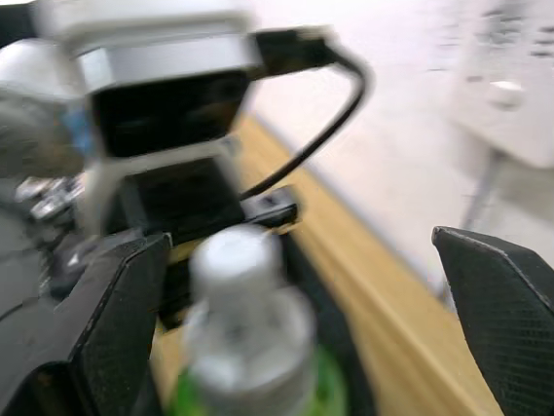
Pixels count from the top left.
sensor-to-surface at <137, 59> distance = 9.2cm
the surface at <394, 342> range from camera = 31.6cm
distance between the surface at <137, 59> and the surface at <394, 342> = 29.9cm
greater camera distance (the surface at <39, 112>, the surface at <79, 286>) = the surface at <39, 112>
